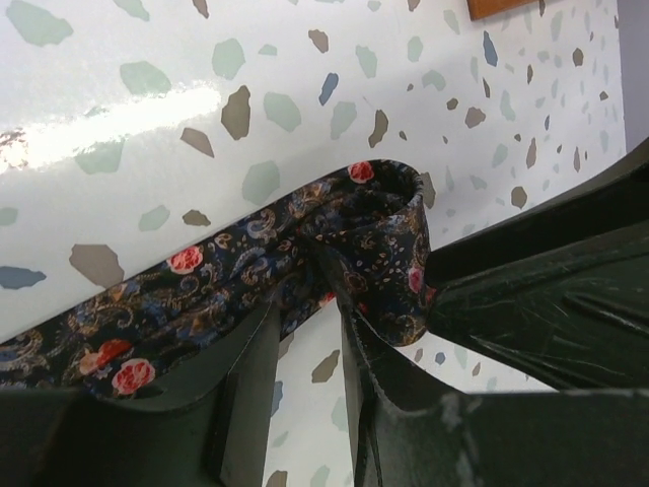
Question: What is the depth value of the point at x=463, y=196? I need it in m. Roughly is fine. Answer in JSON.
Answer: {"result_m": 0.24}

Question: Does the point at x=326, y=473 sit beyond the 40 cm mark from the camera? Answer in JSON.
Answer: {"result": false}

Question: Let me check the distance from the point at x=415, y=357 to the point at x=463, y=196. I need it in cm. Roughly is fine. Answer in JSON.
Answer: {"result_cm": 10}

